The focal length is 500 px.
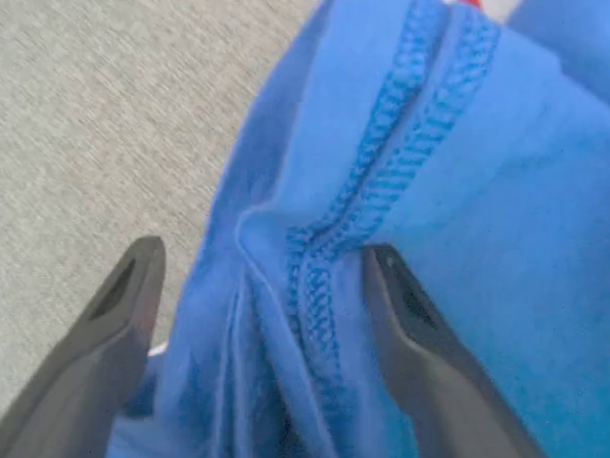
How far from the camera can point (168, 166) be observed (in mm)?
143

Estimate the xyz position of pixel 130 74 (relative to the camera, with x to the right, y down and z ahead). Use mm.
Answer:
(-53, -48, 148)

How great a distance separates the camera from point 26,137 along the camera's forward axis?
155mm

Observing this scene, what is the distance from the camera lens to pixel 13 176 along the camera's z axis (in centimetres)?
15.6

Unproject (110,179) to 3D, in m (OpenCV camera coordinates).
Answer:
(-0.058, -0.015, 0.147)

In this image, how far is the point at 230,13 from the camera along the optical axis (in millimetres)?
143

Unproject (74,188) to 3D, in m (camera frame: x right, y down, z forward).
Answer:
(-0.072, -0.012, 0.150)

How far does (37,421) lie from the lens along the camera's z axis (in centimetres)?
6.2

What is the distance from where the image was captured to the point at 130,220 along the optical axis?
0.14 meters

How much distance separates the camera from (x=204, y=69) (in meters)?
0.14

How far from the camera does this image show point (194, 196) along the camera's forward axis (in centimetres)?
14.0

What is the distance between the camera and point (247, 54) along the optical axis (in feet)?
0.46
